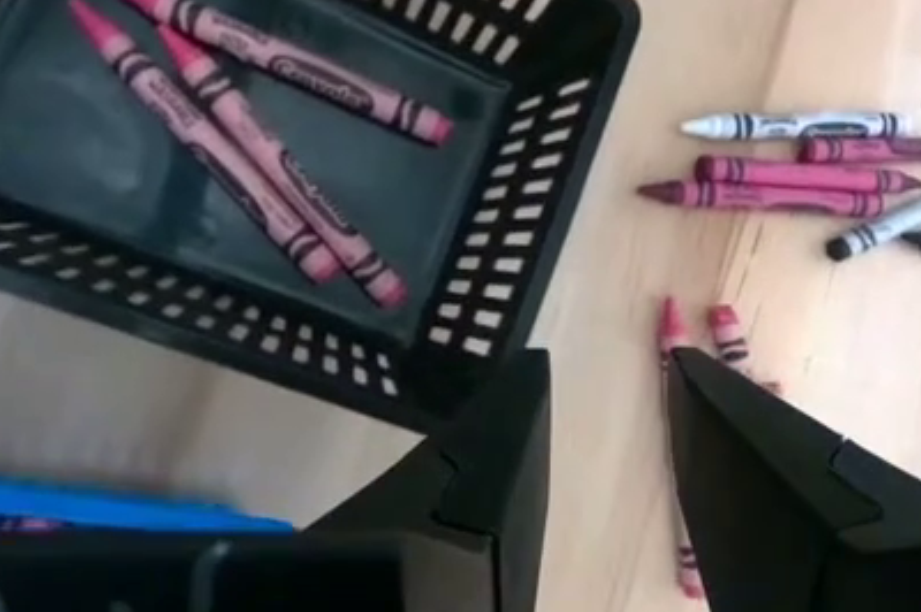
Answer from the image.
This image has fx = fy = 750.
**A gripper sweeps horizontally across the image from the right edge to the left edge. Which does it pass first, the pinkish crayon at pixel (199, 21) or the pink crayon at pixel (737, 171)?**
the pink crayon

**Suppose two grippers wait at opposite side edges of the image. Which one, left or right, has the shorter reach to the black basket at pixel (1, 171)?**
left

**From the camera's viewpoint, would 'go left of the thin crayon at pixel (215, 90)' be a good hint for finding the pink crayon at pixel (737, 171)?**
no

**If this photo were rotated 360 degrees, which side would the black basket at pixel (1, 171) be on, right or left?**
left

